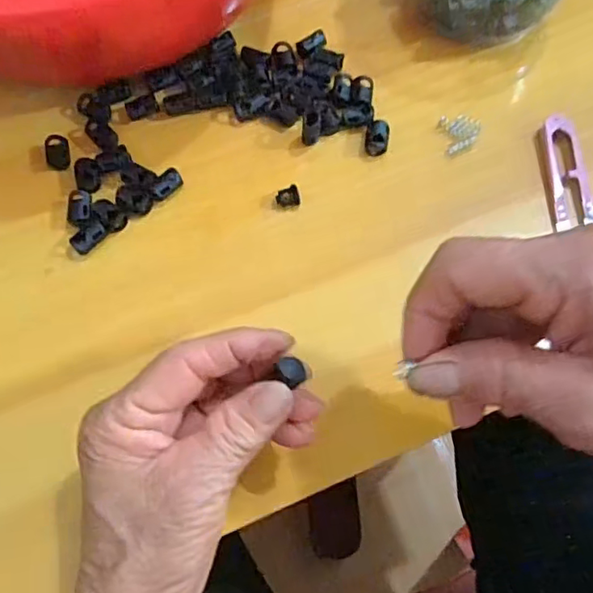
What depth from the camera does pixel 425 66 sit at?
1.189 feet

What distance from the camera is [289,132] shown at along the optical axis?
34.3 cm

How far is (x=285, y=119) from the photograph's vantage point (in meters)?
0.344

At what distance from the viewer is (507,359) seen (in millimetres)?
186

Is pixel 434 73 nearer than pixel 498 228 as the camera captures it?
No

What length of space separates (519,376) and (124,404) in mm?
144

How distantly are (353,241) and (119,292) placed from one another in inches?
5.34

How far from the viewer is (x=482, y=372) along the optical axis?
19.0cm

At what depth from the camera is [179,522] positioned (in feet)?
0.661

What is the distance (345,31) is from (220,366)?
0.264 meters

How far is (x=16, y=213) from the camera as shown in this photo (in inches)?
12.88

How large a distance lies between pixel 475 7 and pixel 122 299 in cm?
27.5

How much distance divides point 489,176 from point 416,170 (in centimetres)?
4.3

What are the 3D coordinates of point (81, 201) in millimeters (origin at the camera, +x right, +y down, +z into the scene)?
(-125, -55, 321)

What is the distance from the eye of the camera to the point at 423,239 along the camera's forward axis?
0.317 metres

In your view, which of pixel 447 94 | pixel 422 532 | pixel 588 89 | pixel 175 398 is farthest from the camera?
pixel 422 532

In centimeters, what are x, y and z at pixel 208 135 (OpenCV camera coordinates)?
(-5.5, -10.0, 34.5)

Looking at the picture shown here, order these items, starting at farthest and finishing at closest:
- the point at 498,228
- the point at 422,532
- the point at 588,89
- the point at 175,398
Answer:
1. the point at 422,532
2. the point at 588,89
3. the point at 498,228
4. the point at 175,398

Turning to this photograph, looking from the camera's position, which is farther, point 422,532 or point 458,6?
point 422,532

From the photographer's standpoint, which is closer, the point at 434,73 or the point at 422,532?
the point at 434,73

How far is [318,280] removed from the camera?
12.50 inches

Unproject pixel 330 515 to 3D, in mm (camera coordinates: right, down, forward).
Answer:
(43, 276, 702)

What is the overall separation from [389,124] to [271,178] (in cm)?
8.0
